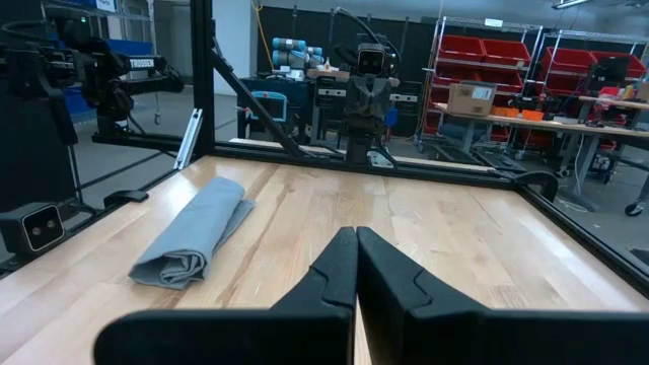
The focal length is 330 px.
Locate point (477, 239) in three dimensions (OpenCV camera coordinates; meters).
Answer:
(0.228, 0.084, 0.493)

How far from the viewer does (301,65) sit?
2.644 m

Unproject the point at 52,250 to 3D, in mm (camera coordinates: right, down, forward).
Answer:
(-305, 75, 365)

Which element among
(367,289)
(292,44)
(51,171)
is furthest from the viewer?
(292,44)

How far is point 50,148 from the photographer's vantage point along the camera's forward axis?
1806mm

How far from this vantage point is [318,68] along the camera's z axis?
8.548 feet

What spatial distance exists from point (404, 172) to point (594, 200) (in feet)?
10.270

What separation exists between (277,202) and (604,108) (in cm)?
346.6

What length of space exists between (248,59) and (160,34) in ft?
3.560

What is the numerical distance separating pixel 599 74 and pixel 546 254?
3888 millimetres

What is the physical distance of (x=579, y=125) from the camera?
2601 mm

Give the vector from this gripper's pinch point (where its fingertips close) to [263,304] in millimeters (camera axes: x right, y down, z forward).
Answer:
(-72, 101, 218)

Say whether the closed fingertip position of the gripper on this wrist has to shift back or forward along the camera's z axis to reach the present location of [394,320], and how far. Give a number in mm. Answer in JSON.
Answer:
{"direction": "back", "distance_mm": 43}

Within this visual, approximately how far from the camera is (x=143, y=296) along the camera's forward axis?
318 mm

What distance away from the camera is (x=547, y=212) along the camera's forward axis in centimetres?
60.2

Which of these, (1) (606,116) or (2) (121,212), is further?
(1) (606,116)

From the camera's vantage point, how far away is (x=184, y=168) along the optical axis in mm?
650

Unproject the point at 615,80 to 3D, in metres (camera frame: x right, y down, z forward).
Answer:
(2.871, -1.024, 3.240)

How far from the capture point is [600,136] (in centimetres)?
259.1

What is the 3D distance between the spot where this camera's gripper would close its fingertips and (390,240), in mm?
372

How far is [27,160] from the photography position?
1.704 m

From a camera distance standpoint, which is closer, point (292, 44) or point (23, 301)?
point (23, 301)

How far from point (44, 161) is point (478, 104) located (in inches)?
114.21

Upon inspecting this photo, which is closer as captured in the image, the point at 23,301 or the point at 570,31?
the point at 23,301

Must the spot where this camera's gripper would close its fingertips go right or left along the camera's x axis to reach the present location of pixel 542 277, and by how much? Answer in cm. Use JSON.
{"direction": "right", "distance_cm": 26.5}

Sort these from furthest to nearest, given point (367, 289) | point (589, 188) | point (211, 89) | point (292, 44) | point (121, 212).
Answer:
point (589, 188) > point (292, 44) > point (211, 89) > point (121, 212) > point (367, 289)

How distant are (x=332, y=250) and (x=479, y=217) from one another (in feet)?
1.809
